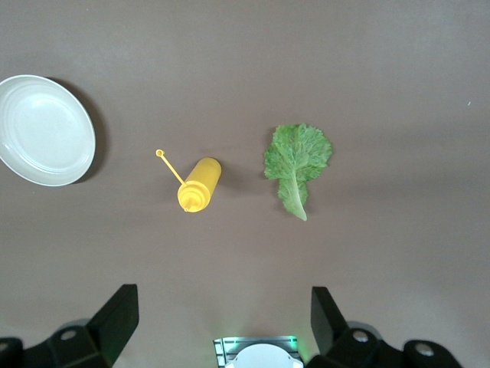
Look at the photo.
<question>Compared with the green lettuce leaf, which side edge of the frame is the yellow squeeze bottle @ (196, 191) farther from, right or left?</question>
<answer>right</answer>
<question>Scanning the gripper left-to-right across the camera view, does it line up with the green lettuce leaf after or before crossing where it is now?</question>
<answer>after</answer>
